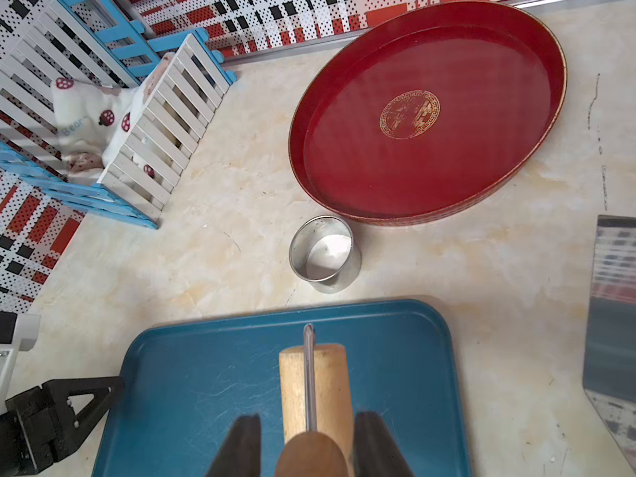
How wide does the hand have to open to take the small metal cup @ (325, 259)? 8.0 cm
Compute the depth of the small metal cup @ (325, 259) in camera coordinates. 38.9 cm
